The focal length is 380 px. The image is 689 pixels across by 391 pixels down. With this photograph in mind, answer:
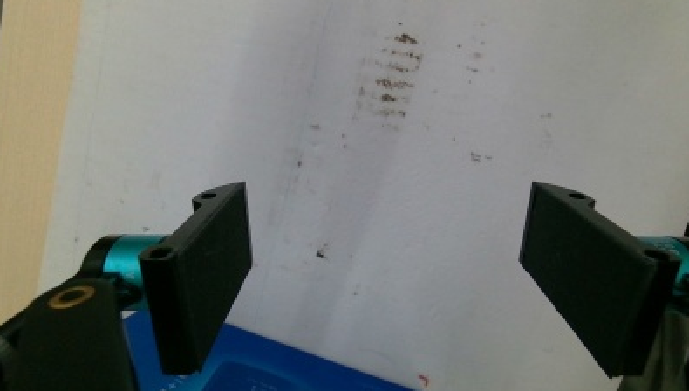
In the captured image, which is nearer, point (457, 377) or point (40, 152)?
point (457, 377)

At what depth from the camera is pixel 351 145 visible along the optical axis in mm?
299

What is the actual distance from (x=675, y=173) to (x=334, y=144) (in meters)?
0.255

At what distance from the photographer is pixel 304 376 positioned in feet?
0.962

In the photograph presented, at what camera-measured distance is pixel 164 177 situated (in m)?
0.324

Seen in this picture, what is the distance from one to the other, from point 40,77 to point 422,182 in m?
0.354

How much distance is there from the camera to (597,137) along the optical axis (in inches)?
10.76

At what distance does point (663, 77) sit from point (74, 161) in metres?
0.472

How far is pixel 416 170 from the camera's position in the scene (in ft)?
0.966

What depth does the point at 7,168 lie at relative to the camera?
0.364 m

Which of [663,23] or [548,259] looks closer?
[548,259]

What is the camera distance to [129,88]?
319 millimetres

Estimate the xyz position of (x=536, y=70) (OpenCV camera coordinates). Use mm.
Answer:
(141, -92, 274)

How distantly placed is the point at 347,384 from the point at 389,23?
0.281 meters

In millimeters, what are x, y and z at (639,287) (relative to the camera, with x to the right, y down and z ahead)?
(53, 16, 66)

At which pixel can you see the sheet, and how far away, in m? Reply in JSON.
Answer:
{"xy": [421, 163], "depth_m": 0.293}

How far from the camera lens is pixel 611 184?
0.905 ft

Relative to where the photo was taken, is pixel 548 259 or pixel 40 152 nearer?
pixel 548 259
